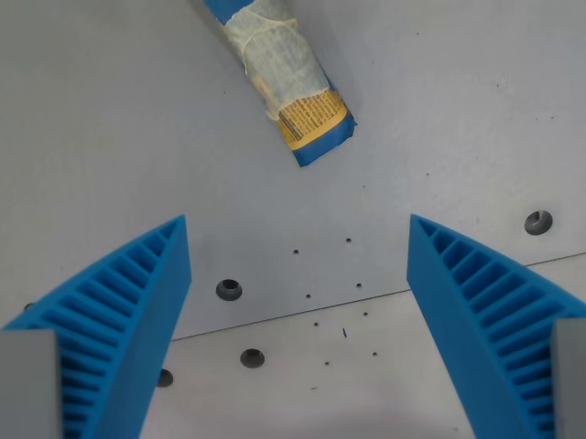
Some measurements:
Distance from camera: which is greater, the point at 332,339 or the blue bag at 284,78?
The point at 332,339.

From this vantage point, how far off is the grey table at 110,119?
Around 13.1 inches.

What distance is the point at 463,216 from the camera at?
Around 14.2 inches.

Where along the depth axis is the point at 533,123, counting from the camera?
Around 13.2 inches.

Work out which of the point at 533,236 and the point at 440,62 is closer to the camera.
The point at 440,62.

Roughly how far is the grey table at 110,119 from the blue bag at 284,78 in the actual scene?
Around 4.4 inches.

